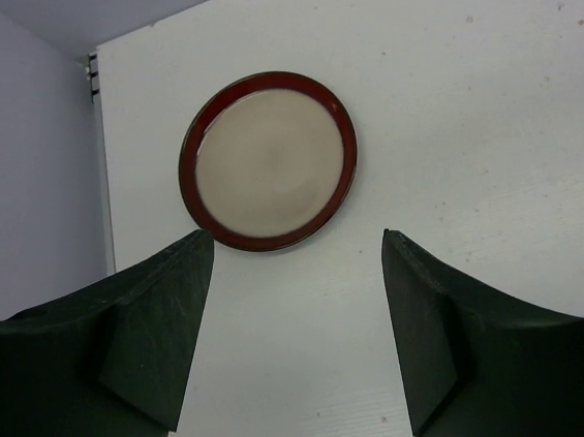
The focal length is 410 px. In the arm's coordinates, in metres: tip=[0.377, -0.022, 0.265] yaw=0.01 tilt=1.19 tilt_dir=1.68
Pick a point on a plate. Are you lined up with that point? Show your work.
Plate: at (266, 167)
Going straight down, the gripper lands at: (372, 287)
Offset right in the image ~ -0.105 m
Offset up in the image ~ 0.125 m
Image right, in the arm's axes = (cos(yaw), sin(yaw)) = (cos(0.01), sin(0.01)) = (1.000, 0.010)
Image up, in the arm's axes = (-sin(yaw), cos(yaw)) = (-0.010, 1.000)
Move = offset right * image right + offset up * image up = -0.105 * (1.000, 0.010) + 0.125 * (-0.010, 1.000) = (-0.106, 0.124) m
New position = tip + move = (0.377, -0.022) + (-0.106, 0.124) = (0.271, 0.102) m
Distance to move = sqrt((-0.106)**2 + 0.124**2) = 0.163 m
Lined up (within 0.02 m)? 0.163 >= 0.02, so no
